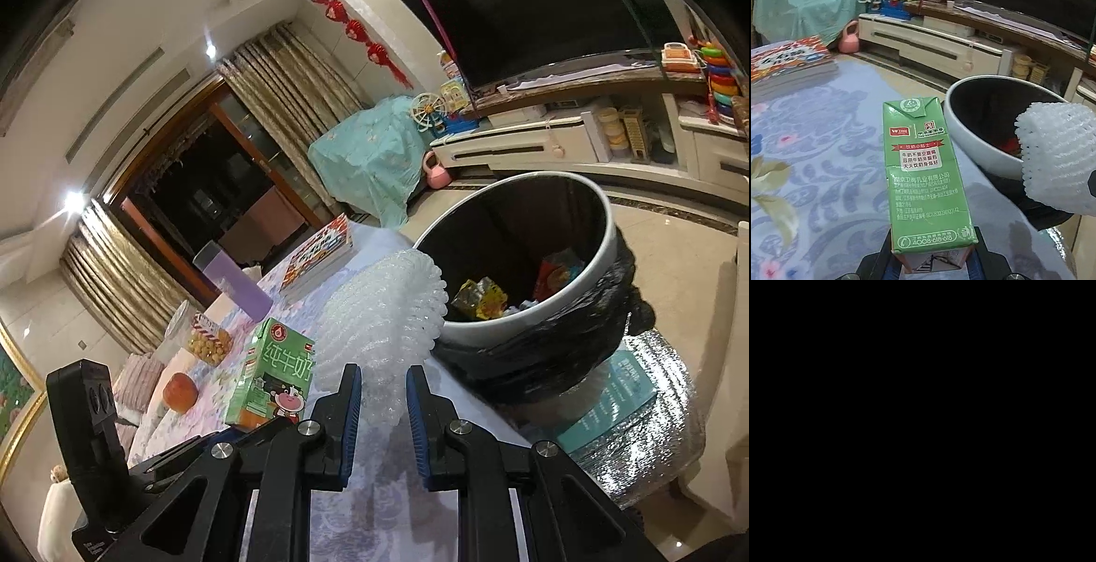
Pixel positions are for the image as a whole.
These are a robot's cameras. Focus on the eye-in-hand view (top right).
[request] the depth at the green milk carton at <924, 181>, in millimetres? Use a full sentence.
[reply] In camera coordinates, the green milk carton at <924, 181> has a depth of 99 millimetres.
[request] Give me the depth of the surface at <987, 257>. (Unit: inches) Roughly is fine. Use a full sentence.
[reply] The depth of the surface at <987, 257> is 3 inches.
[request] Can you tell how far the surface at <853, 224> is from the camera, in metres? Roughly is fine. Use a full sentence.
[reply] The range from the camera to the surface at <853, 224> is 0.18 metres.
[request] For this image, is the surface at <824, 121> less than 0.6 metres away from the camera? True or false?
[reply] True.
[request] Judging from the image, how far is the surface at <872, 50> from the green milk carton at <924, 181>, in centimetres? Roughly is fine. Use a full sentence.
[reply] The real-world distance between the surface at <872, 50> and the green milk carton at <924, 181> is approximately 188 centimetres.
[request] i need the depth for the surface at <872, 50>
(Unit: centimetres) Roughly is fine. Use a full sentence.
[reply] Along the camera's viewing axis, the surface at <872, 50> is 179 centimetres out.
